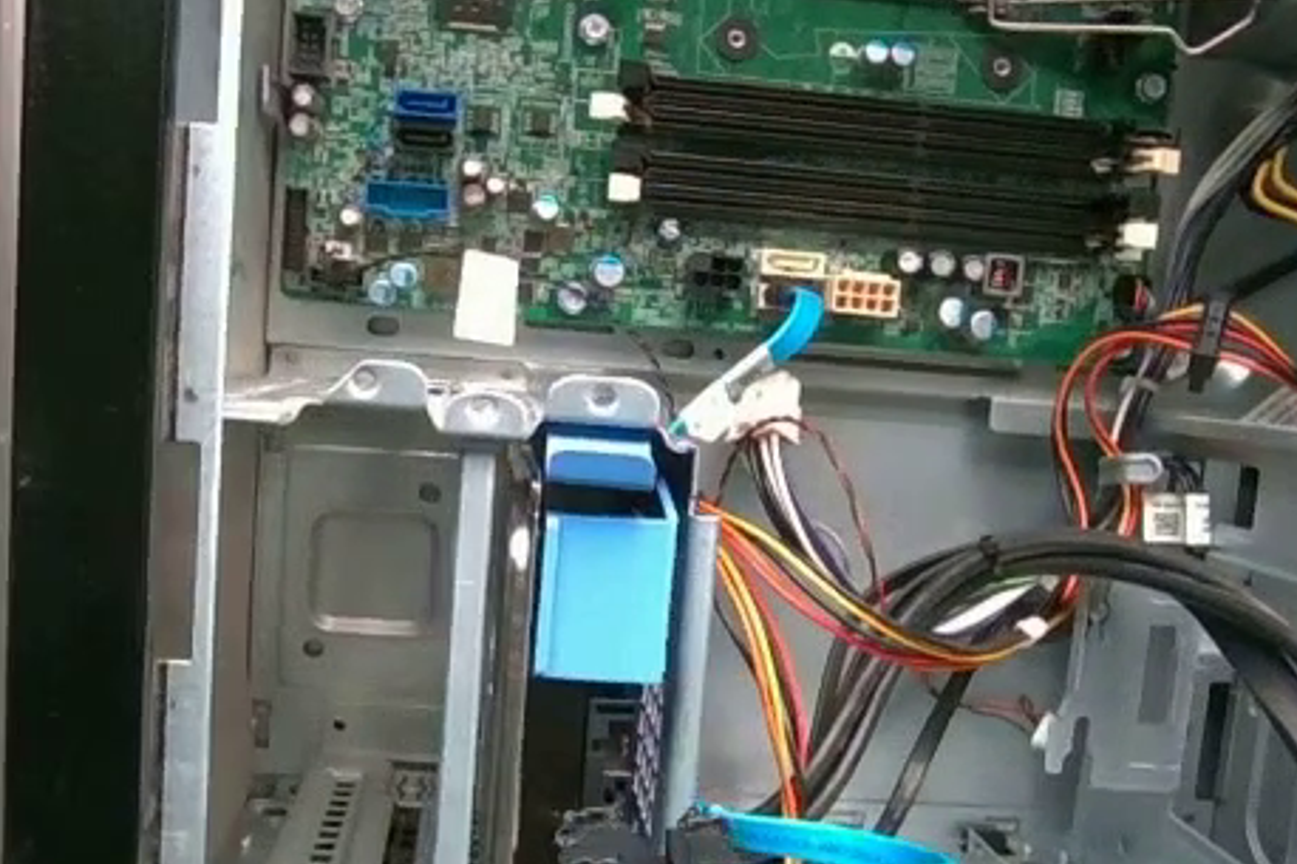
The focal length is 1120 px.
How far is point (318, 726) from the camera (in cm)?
34.0
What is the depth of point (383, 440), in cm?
33.5
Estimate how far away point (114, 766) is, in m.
0.161
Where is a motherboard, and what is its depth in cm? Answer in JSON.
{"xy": [641, 32], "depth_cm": 31.2}
